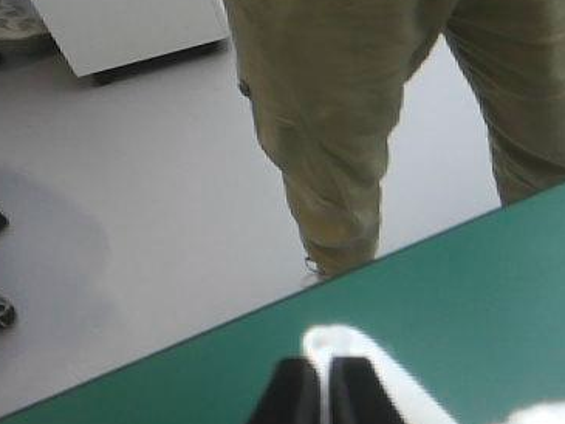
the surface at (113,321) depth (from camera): 5.1ft
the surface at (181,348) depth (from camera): 1.6ft
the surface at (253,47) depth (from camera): 2.3ft
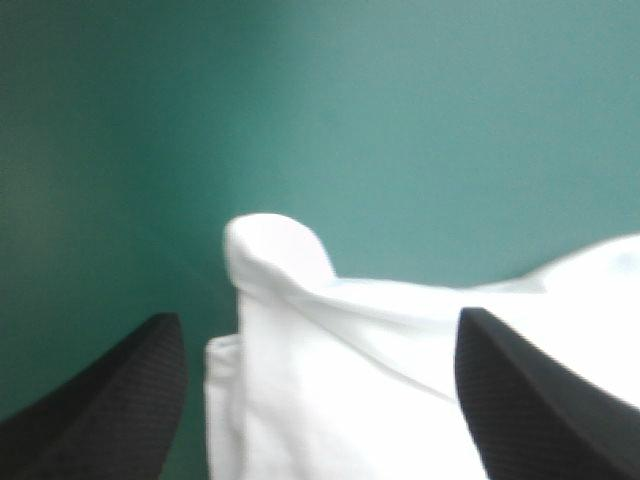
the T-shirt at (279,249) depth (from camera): 0.8ft
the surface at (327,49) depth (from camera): 0.9ft
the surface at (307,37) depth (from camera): 0.9ft
